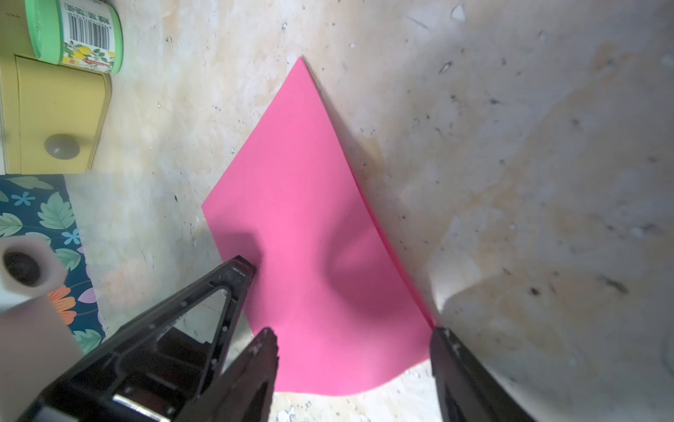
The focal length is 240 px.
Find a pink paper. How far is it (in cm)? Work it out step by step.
Pixel: (286, 210)
Edges: (247, 140), (369, 389)
Size in the image = sqrt((369 - 247)**2 + (389 - 140)**2) = 277 px
True size ~ 15.3 cm
Depth = focal length * true size / size in the image = 240 * 15.3 / 277 = 13.3 cm
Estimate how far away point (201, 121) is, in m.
0.183
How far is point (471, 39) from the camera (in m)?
0.082
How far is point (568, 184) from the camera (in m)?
0.073
